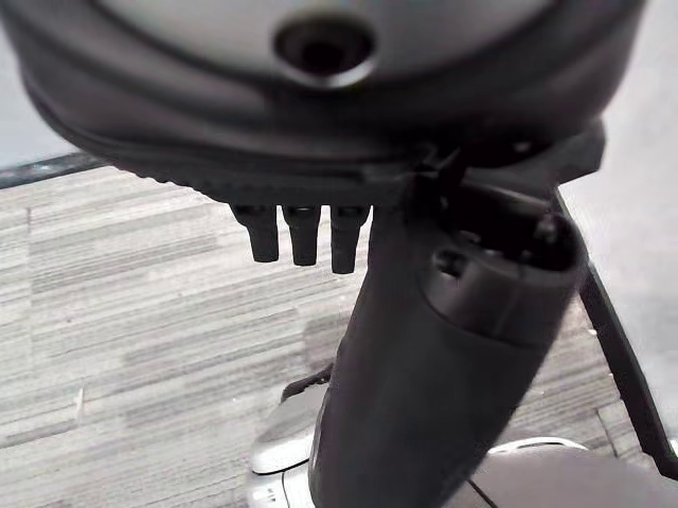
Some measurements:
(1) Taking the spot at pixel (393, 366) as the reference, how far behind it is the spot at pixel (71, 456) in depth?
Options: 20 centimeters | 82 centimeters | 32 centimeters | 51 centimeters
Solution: 51 centimeters
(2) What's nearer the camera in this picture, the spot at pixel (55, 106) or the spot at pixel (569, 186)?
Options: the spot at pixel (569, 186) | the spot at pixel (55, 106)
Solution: the spot at pixel (55, 106)
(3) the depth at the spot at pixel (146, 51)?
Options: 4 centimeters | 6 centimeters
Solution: 4 centimeters
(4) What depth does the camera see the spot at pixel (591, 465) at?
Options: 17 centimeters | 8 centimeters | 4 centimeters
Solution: 17 centimeters
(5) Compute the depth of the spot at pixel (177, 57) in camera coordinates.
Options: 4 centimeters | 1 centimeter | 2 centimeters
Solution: 4 centimeters
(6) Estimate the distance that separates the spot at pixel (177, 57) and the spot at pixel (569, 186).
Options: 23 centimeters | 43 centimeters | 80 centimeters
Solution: 80 centimeters
